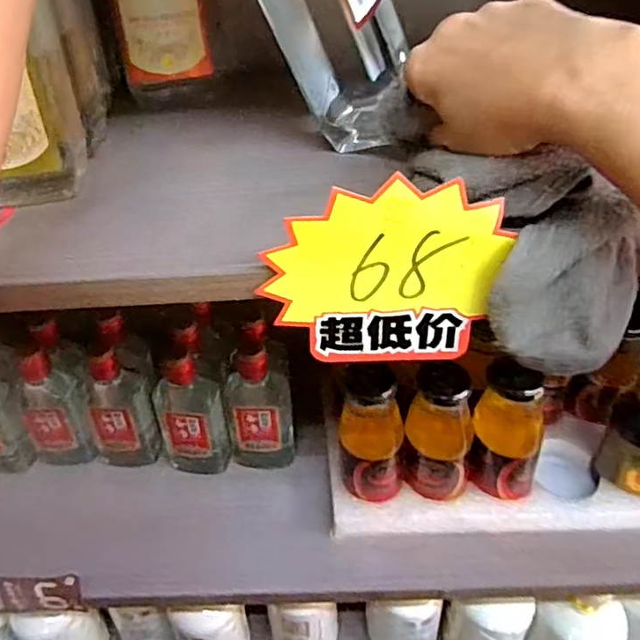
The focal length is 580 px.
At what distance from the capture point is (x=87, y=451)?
0.570 metres

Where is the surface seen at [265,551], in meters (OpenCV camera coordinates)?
(-0.051, 0.195, 0.542)

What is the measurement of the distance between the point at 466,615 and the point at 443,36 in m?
0.602

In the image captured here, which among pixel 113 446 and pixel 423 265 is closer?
pixel 423 265

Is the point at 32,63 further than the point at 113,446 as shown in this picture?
No

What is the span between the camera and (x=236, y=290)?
0.285m

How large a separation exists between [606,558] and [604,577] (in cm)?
1.7

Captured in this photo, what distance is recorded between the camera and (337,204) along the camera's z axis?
0.828 ft

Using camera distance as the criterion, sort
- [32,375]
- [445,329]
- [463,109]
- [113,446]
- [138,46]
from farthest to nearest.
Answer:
[113,446]
[32,375]
[138,46]
[445,329]
[463,109]

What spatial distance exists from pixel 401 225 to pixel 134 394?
0.357m

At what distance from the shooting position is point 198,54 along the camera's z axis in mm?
408

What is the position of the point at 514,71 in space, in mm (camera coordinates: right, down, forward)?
(82, -107, 242)

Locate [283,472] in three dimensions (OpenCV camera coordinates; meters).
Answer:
(-0.038, 0.138, 0.576)

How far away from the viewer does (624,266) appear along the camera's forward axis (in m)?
0.272

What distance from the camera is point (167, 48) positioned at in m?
0.400

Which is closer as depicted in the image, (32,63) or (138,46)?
(32,63)

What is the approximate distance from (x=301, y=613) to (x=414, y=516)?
246mm

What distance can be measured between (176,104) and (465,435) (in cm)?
35.3

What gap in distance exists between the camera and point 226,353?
54.4 cm

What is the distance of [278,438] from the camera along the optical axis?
542 millimetres

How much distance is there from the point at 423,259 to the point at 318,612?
53.4 centimetres

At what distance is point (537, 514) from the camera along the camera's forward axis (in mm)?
521

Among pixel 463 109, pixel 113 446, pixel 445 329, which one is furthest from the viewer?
pixel 113 446
